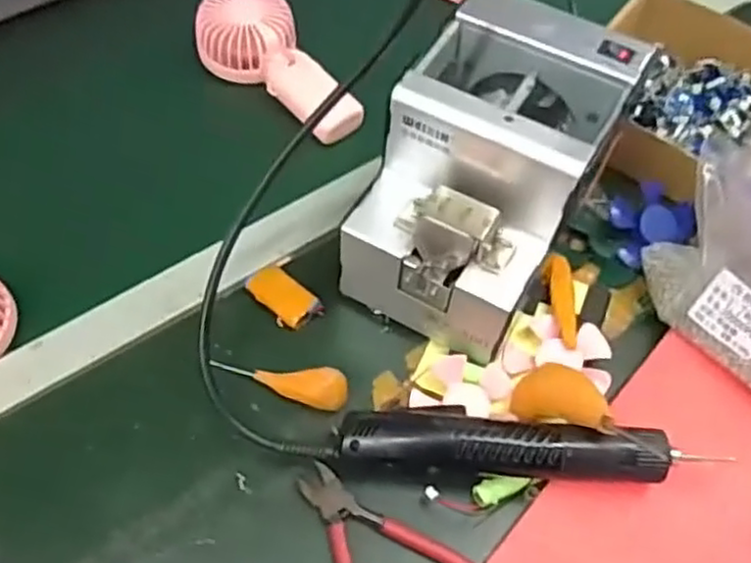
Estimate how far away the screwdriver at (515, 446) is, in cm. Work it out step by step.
Opposite edges: (336, 436), (699, 458)
Actual span parallel to the image plane ≈ 23.0 cm
Span in pixels = sqrt((699 - 336)^2 + (458 - 436)^2) = 364 px
Focal length ≈ 700 px
Distance = focal length * actual span / span in pixels = 700 * 23.0 / 364 = 44.2 cm
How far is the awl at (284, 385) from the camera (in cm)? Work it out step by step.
Opposite edges: (214, 368), (344, 375)
Actual span parallel to the image plane ≈ 9.0 cm
Span in pixels = sqrt((344 - 214)^2 + (375 - 368)^2) = 130 px
Distance = focal length * actual span / span in pixels = 700 * 9.0 / 130 = 48.5 cm
